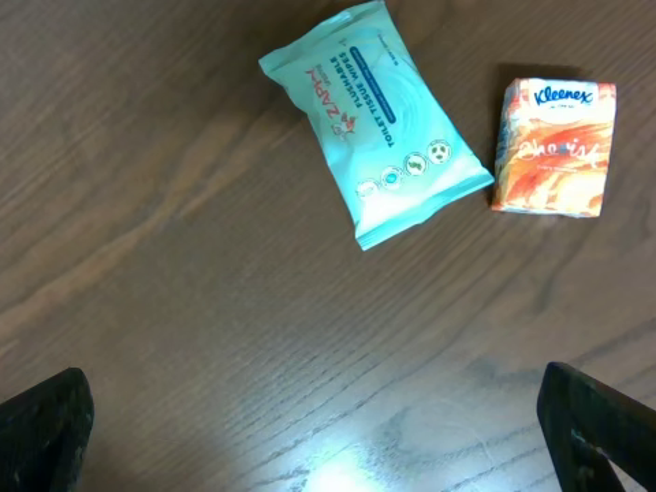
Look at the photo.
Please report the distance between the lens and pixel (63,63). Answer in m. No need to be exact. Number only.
0.29
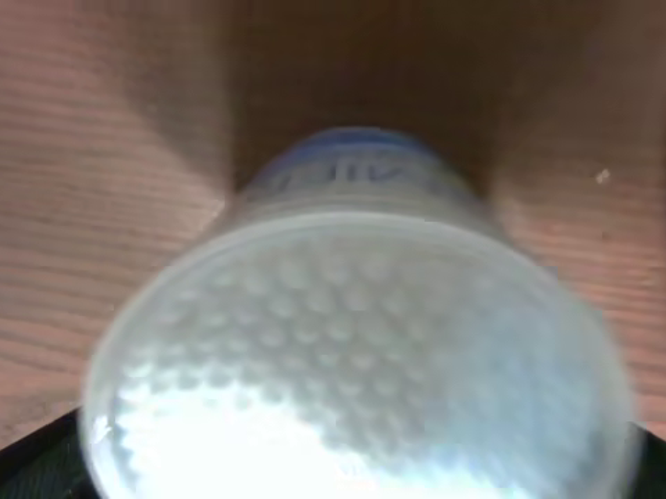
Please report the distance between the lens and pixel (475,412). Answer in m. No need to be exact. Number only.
0.07
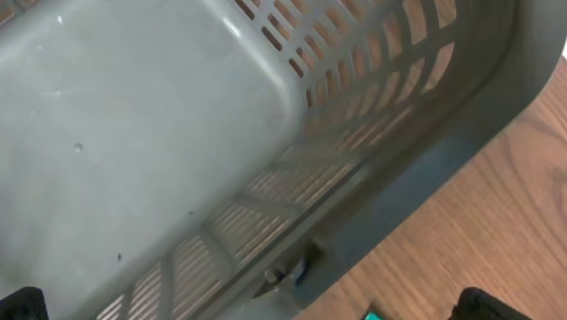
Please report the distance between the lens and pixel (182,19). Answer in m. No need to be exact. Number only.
0.42
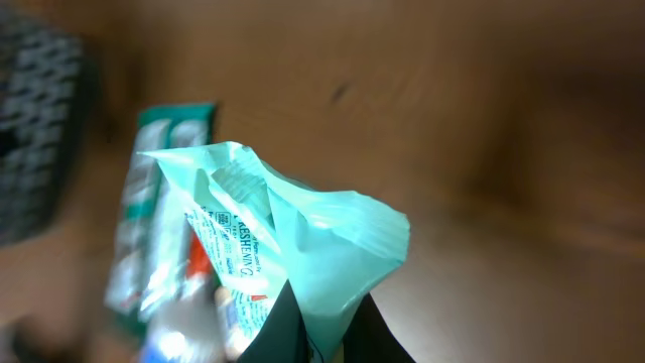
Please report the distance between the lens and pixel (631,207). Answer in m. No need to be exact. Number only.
0.21
